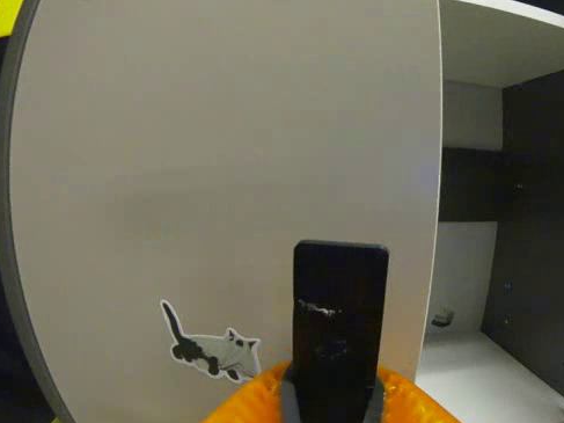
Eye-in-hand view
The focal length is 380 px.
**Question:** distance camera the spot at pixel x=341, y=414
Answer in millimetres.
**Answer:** That's 122 millimetres.

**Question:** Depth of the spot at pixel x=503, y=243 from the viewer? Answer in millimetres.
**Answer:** Estimated at 480 millimetres.

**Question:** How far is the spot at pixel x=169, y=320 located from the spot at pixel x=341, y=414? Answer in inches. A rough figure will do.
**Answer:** About 4 inches.

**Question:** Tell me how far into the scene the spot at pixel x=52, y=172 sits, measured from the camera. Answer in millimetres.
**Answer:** Looks like 168 millimetres.

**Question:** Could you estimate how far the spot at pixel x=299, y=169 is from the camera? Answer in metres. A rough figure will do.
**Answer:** The camera is 0.17 metres from the spot at pixel x=299, y=169.

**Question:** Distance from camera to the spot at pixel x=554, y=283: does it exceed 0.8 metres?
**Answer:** No.

